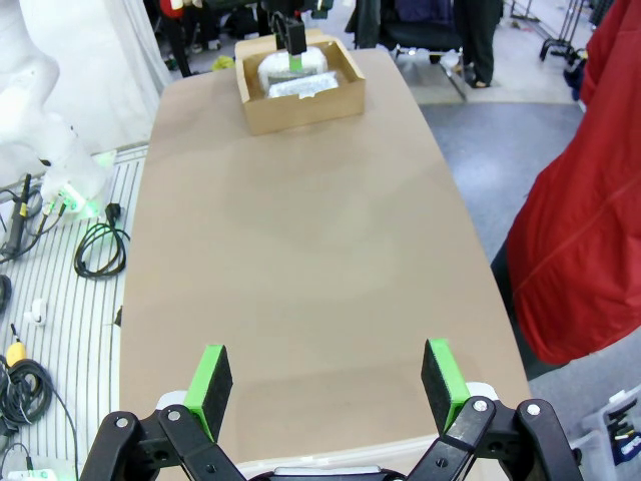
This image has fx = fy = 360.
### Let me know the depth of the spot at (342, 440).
I'd estimate 42.5 cm.

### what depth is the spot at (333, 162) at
It's roughly 66.3 cm from the lens.

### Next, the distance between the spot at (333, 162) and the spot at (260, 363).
Close to 37.8 cm.

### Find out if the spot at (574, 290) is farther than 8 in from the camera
yes

